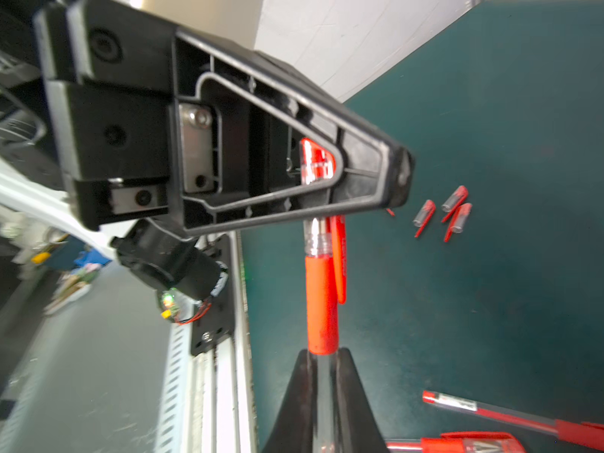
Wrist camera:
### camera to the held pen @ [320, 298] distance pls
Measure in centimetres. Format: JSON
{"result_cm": 8}

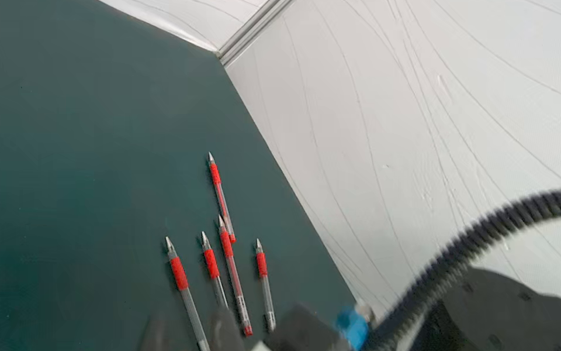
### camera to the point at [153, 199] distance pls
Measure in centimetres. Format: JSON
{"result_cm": 43}

